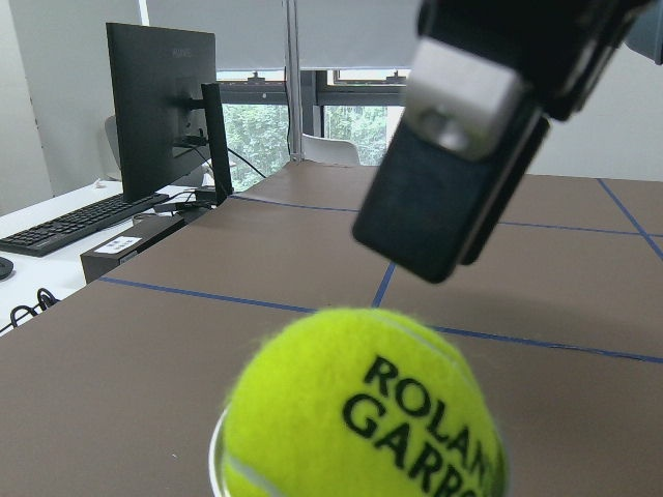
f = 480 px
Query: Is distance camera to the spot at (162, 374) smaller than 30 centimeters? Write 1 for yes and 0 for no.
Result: 0
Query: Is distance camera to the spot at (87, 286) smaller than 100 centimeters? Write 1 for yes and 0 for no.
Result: 1
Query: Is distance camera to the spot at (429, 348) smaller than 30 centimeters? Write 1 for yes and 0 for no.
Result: 1
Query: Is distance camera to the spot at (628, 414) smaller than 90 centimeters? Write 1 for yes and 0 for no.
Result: 1
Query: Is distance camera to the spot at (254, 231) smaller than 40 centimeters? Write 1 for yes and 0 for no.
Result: 0
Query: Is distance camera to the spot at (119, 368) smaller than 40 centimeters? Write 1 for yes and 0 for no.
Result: 0
